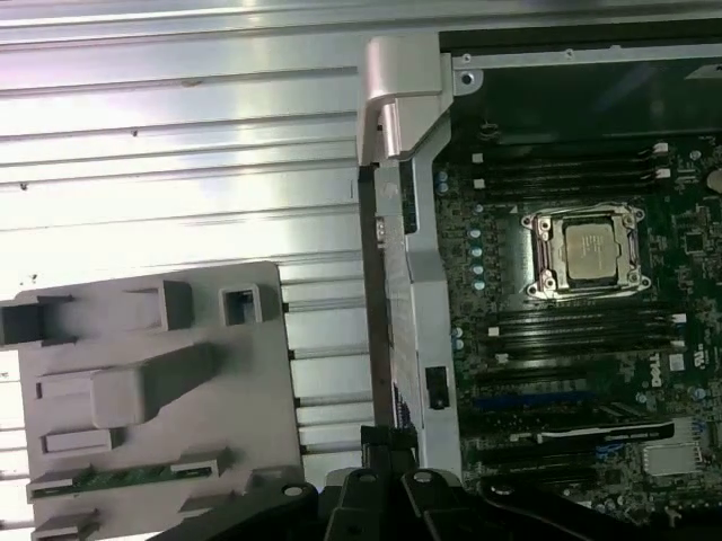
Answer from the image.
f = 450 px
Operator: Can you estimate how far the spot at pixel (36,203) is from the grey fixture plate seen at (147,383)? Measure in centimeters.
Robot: 24.5
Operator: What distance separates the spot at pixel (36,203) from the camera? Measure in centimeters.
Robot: 37.2
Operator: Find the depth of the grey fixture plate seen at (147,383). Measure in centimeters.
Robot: 23.1
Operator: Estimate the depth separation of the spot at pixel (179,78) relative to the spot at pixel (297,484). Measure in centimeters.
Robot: 26.6
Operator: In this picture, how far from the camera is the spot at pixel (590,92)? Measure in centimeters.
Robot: 26.5
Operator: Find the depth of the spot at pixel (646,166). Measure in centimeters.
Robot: 35.8
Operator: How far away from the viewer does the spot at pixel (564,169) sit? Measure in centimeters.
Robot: 36.1
